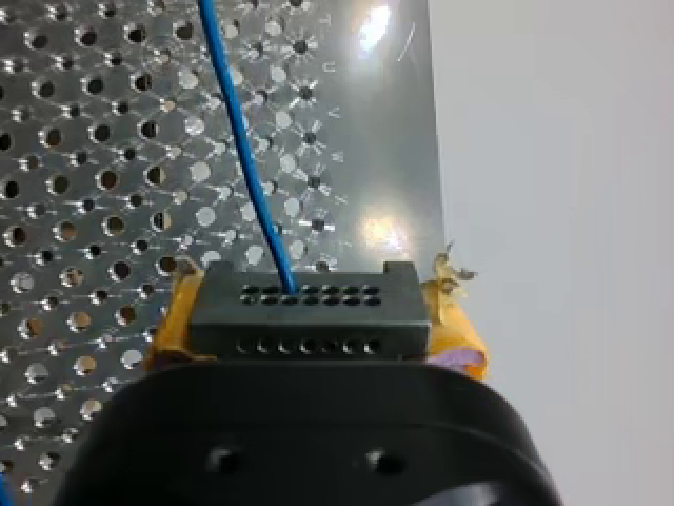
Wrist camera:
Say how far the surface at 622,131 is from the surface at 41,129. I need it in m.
0.282
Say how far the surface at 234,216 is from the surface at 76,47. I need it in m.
0.096
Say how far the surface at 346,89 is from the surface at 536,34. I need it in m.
0.103
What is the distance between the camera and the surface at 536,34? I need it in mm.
319
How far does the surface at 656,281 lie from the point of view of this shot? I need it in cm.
35.1
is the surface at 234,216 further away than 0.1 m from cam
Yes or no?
yes
